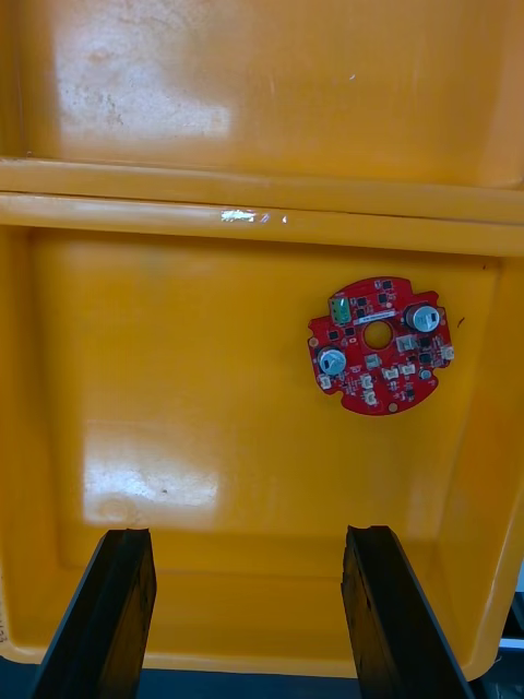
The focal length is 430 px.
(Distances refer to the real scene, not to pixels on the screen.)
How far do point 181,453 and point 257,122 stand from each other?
0.744 feet

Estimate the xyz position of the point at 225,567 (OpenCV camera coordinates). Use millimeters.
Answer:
(-21, 185, 345)

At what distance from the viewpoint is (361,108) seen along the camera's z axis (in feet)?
0.814

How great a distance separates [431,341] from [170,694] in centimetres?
38.0

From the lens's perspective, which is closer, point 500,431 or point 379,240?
point 379,240

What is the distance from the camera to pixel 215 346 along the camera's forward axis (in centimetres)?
28.9

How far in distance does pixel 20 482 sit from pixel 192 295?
0.168 m

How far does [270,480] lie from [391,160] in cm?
23.3

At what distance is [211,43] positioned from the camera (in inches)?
9.40

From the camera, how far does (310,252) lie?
0.271 m

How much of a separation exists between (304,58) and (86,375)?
240 mm

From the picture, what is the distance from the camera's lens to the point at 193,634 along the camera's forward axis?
0.301 metres

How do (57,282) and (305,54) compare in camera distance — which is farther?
(57,282)

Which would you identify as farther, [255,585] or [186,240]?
[255,585]

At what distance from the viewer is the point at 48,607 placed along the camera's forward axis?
1.024 ft

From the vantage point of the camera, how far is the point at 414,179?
0.851 feet

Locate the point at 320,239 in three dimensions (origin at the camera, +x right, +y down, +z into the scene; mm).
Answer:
(33, -48, 208)

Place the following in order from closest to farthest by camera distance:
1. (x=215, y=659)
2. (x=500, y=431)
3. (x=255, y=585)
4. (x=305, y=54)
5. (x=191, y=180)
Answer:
1. (x=191, y=180)
2. (x=305, y=54)
3. (x=500, y=431)
4. (x=215, y=659)
5. (x=255, y=585)

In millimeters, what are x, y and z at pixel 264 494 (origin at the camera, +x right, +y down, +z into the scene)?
(10, 117, 323)

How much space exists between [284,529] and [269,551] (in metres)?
0.024

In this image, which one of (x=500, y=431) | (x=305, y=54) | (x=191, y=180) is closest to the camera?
(x=191, y=180)

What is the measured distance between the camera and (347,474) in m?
0.318

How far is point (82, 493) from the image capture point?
1.067ft
